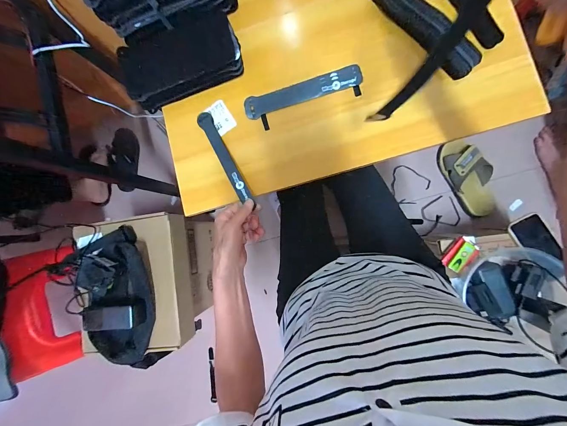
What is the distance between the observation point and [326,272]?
0.471m

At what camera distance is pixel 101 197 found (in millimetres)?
1054

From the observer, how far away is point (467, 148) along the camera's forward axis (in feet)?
2.628

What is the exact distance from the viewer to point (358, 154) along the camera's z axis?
0.418 meters

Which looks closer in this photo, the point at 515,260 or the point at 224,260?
the point at 224,260

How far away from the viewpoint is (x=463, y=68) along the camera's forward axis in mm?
385

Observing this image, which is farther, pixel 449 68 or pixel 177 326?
pixel 177 326

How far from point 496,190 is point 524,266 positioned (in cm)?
43.3

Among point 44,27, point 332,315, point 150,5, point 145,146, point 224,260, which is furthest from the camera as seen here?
point 145,146

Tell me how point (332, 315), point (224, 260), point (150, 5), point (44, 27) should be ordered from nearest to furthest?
point (332, 315), point (224, 260), point (150, 5), point (44, 27)

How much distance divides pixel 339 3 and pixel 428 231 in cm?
71.6

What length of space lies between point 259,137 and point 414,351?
371 millimetres

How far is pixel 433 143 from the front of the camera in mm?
397

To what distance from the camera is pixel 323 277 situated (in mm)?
460

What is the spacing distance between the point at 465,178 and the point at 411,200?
0.163 meters

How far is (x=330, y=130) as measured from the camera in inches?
16.73

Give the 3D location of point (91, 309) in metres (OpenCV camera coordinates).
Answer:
(-0.467, 0.234, 0.620)

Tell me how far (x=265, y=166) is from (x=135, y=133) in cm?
87.4

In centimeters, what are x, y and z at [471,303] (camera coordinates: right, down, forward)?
(46.1, 22.1, 62.5)

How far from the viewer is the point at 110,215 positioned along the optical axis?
1108 millimetres

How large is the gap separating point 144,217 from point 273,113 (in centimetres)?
42.8

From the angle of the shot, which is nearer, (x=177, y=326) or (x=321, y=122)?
(x=321, y=122)

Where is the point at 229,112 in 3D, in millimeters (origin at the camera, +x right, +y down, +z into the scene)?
(-97, -180, 458)
